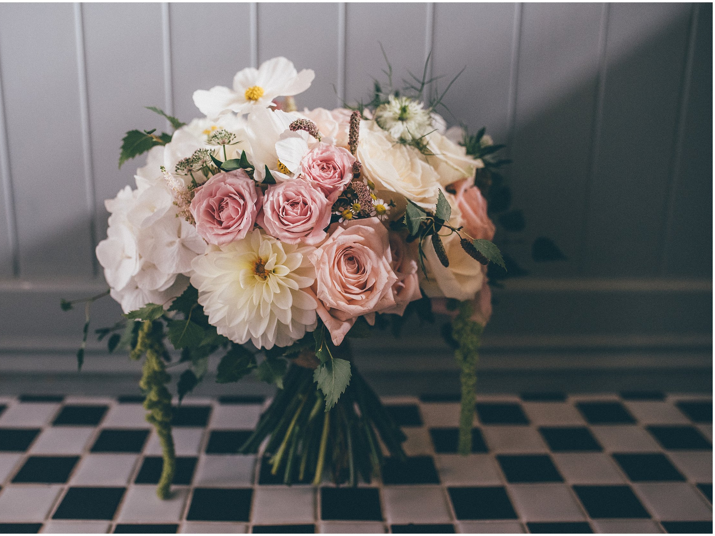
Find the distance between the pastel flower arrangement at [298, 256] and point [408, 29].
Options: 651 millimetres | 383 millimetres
383 millimetres
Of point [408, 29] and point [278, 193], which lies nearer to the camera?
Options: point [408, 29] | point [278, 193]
point [278, 193]
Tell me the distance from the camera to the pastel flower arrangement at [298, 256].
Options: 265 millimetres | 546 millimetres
546 millimetres
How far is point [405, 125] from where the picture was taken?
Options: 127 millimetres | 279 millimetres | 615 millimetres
615 millimetres
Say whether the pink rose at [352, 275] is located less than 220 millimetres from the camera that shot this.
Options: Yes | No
No
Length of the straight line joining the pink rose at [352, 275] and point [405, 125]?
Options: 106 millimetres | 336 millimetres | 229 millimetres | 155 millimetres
155 millimetres
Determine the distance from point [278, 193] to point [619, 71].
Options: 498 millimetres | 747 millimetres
498 millimetres
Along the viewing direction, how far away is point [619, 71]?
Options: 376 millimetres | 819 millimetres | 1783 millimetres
819 millimetres
